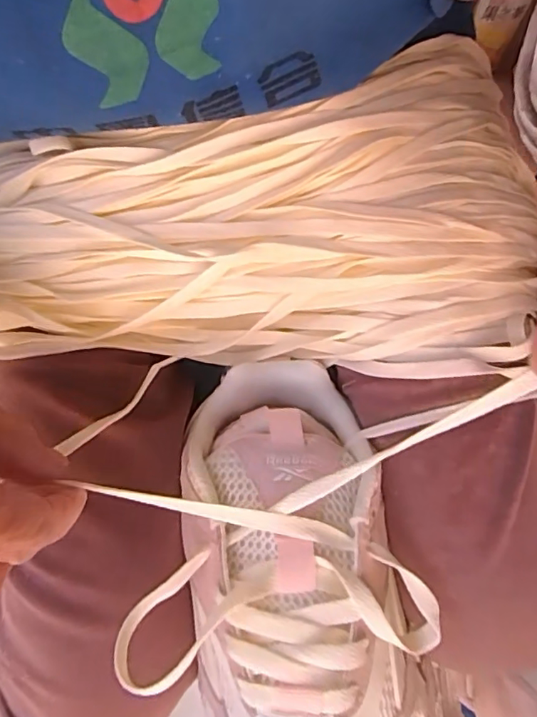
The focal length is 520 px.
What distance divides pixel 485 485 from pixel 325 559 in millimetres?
80

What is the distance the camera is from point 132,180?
0.256 meters

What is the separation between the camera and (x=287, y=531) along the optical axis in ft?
0.778

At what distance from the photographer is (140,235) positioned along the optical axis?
0.832 feet

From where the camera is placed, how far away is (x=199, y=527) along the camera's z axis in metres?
0.250

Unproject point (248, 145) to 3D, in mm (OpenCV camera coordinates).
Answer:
(-11, -113, 259)

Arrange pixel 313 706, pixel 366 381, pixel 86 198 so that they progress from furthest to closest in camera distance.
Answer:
pixel 366 381
pixel 86 198
pixel 313 706

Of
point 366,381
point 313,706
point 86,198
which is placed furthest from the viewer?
point 366,381

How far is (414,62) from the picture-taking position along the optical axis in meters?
0.267

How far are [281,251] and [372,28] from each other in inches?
4.64

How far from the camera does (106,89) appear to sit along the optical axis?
0.687ft

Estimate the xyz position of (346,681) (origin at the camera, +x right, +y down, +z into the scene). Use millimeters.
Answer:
(30, 120, 228)

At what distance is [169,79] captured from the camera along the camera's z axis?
21.7 centimetres

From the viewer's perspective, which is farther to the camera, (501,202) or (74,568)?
(501,202)

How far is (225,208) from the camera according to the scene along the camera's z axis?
265 millimetres

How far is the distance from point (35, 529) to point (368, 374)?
171 millimetres

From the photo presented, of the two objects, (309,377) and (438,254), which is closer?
(438,254)

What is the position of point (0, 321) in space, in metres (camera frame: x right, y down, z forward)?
(-0.143, -0.022, 0.276)

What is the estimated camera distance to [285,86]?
23.8 centimetres

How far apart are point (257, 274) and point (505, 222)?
13.5 cm

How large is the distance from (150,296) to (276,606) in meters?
0.147

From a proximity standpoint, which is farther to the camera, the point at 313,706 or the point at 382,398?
the point at 382,398

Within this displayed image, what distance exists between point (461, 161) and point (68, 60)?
20.1 cm
